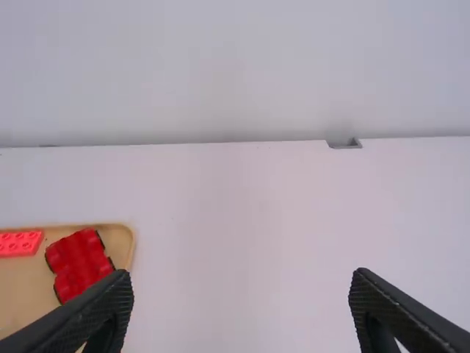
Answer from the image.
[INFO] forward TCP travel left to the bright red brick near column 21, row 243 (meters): 0.219
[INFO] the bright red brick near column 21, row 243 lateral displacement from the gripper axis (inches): 11.1 left
